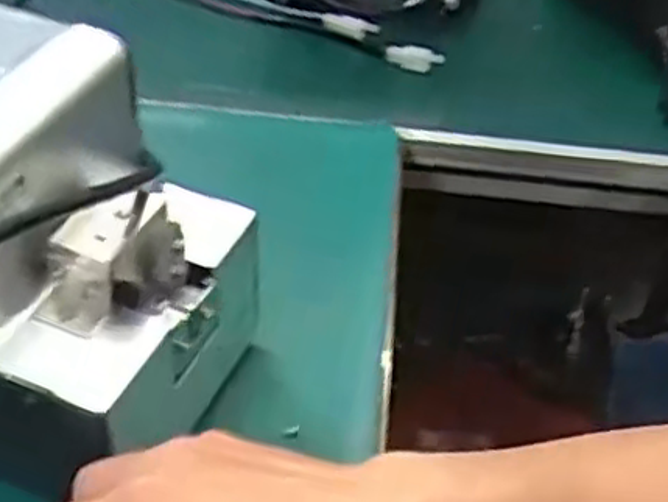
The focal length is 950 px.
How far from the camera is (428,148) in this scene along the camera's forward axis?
24.00 inches

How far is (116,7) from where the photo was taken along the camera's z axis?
0.737 m

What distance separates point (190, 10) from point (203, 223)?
1.112 ft

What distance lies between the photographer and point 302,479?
29.0 cm

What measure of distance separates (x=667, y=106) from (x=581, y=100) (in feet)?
0.191

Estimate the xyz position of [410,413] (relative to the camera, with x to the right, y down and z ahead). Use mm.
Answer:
(90, 193, 1103)

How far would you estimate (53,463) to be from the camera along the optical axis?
0.351 metres

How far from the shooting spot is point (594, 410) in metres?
1.184

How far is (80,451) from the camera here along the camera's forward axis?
0.341m

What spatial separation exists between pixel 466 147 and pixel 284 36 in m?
0.170

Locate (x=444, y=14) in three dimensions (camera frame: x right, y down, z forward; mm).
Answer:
(78, -163, 683)

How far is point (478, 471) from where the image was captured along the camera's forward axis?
305 millimetres

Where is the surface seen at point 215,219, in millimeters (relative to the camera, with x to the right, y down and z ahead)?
(-51, -13, 417)

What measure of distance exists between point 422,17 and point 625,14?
0.648 ft

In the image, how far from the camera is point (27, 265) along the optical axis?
1.229 ft

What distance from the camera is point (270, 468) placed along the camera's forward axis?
0.294 m

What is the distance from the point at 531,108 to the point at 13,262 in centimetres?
41.2
